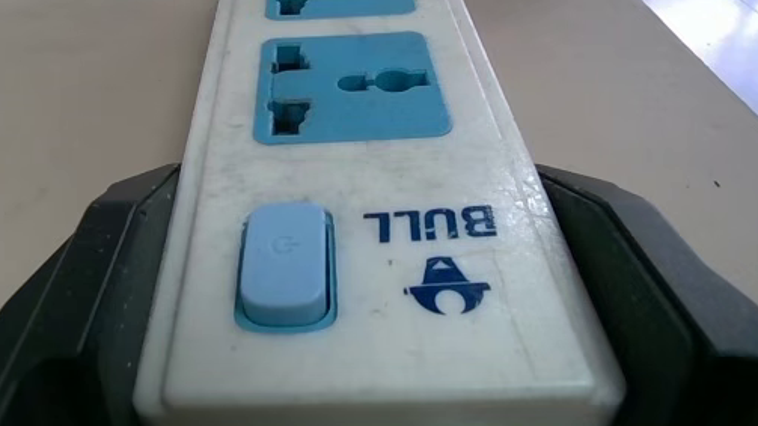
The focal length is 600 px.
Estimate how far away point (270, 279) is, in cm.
7.0
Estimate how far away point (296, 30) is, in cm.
12.2
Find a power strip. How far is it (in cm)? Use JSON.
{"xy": [359, 181], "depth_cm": 8.6}
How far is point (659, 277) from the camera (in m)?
0.06
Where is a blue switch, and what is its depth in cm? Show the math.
Position in the image: (285, 291)
Opposite edges: (241, 267), (332, 267)
Size in the image = 332 - 241 = 91 px
Real size ≈ 1.1 cm
Distance = focal length · real size / size in the image = 600 · 1.1 / 91 = 7.3 cm
